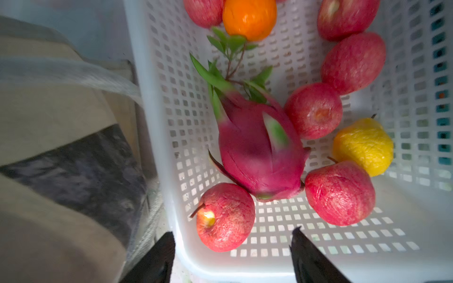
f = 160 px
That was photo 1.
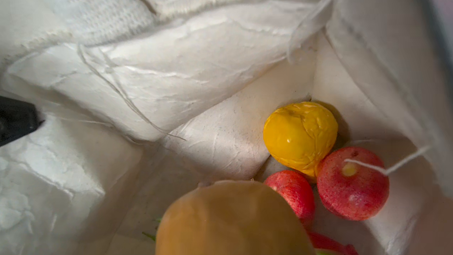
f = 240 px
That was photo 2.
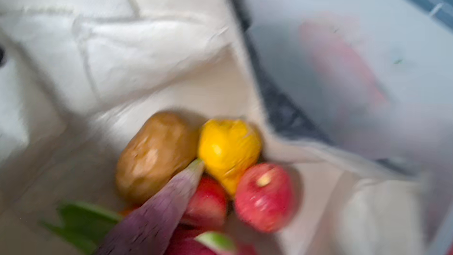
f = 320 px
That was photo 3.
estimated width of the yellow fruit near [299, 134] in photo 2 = 6.5 centimeters
